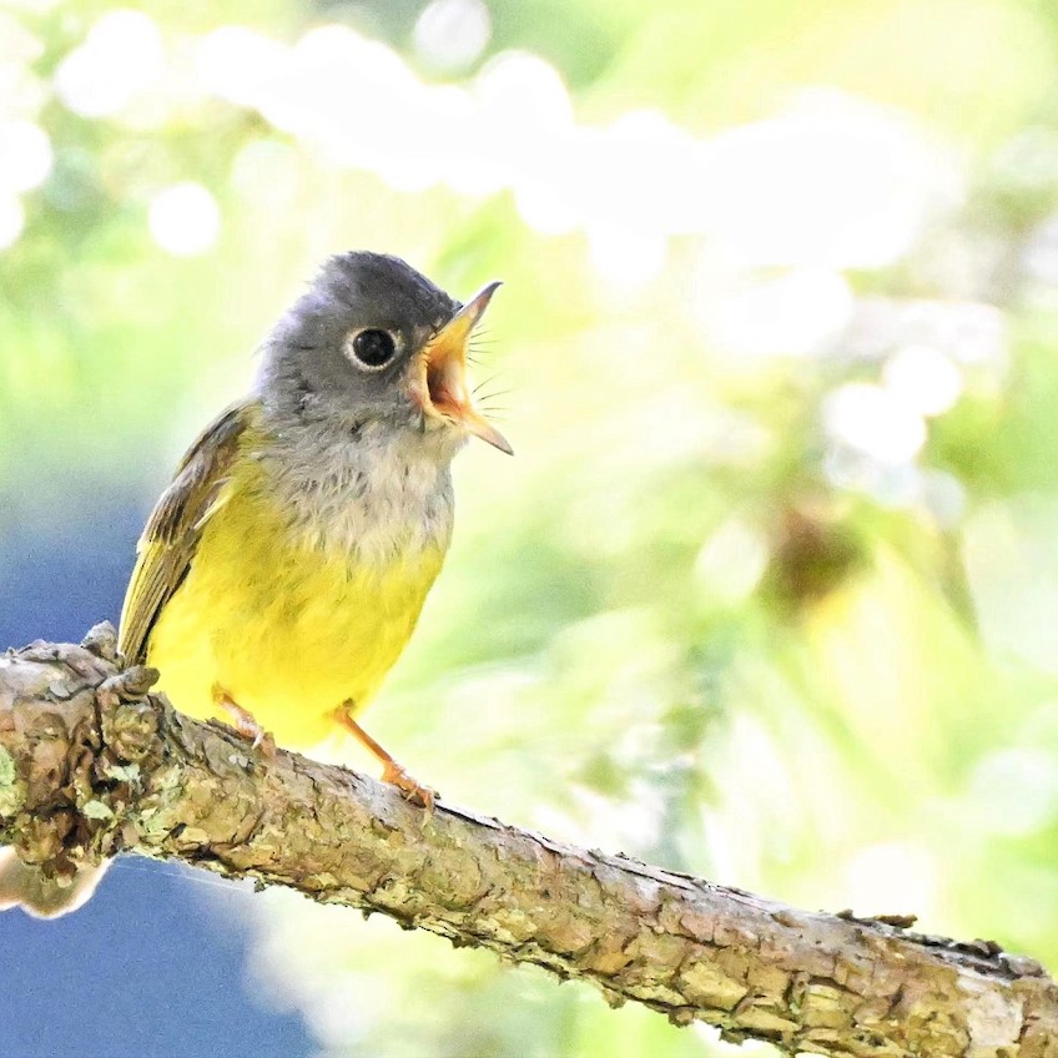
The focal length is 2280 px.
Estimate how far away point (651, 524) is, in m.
0.264
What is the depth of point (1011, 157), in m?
0.263
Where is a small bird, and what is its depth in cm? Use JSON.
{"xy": [302, 530], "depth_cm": 28.4}
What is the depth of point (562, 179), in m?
0.261
